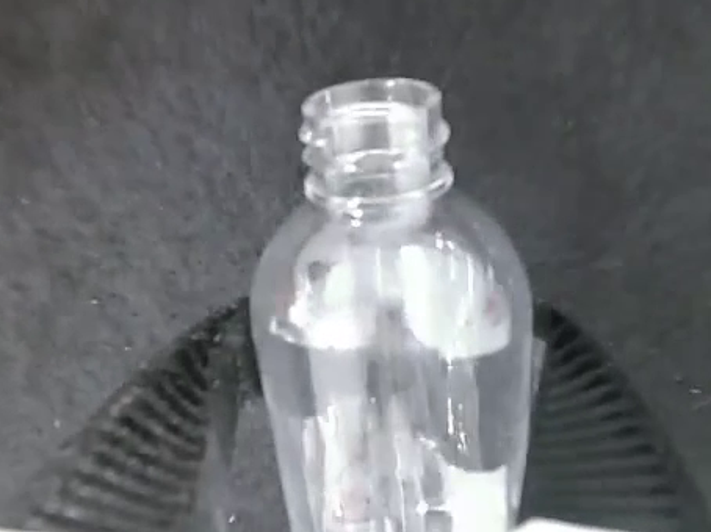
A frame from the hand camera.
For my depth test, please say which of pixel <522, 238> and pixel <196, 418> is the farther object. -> pixel <522, 238>
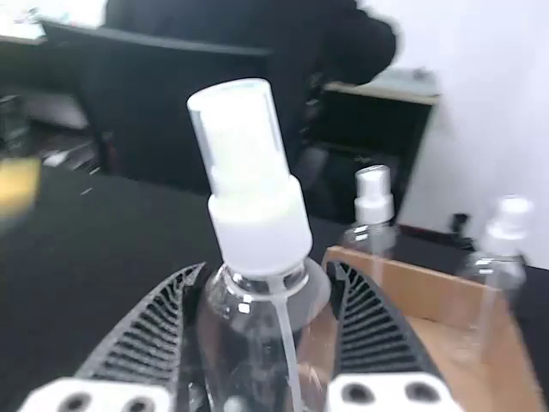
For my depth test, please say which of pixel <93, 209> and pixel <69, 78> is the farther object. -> pixel <69, 78>
